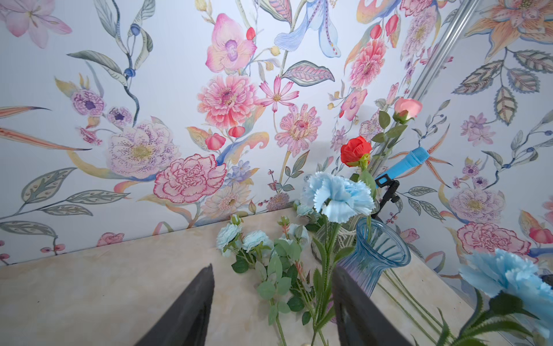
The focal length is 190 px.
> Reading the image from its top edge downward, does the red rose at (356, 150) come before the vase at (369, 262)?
yes
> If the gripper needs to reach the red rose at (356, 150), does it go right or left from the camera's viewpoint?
right
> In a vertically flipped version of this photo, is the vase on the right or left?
right
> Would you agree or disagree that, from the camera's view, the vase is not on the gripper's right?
disagree
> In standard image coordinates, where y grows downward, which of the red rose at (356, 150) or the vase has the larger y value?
the vase
